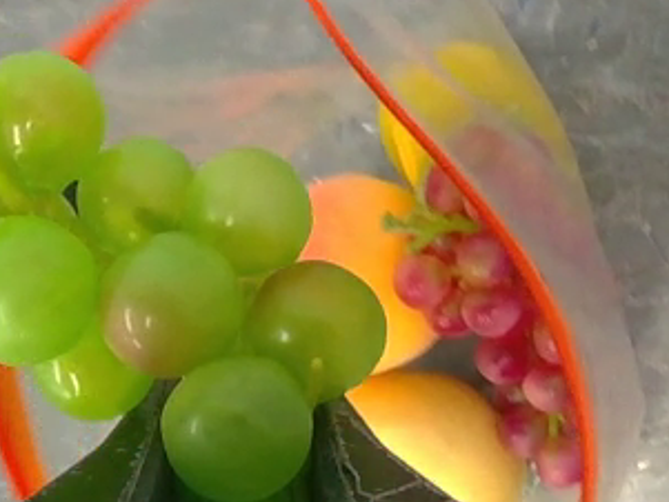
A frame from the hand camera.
From point column 434, row 289, how far is the green grapes near column 121, row 274 (mm)? Just the number.
207
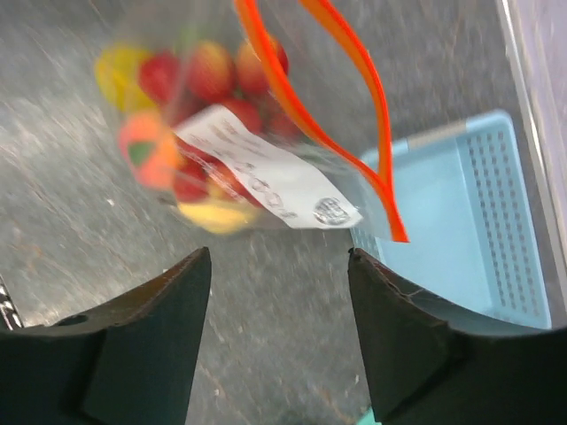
From point column 545, row 313, how far is point column 276, row 392 (mm)? Just the number.
358
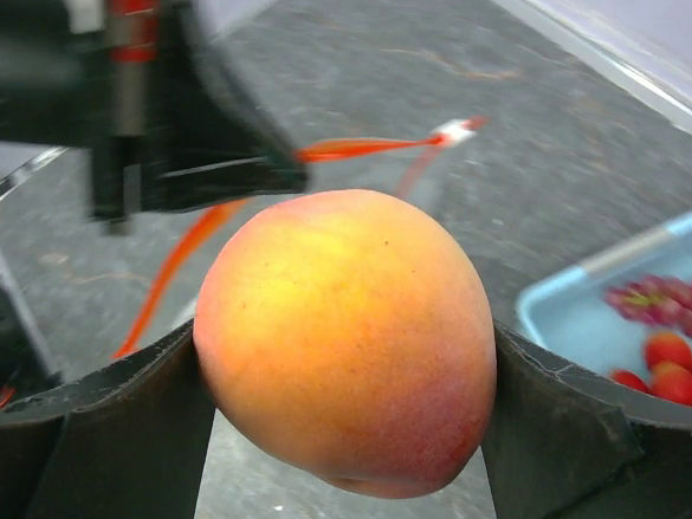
From point column 58, row 70, how far is the peach near column 344, row 320 (mm)? Just the number.
129
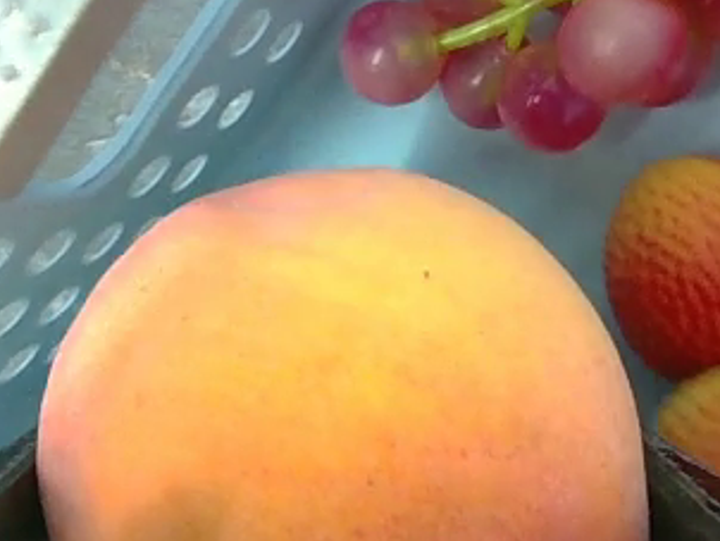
From point column 53, row 215, how far is the orange-pink peach near column 344, row 456 (mm)? Just the number.
64
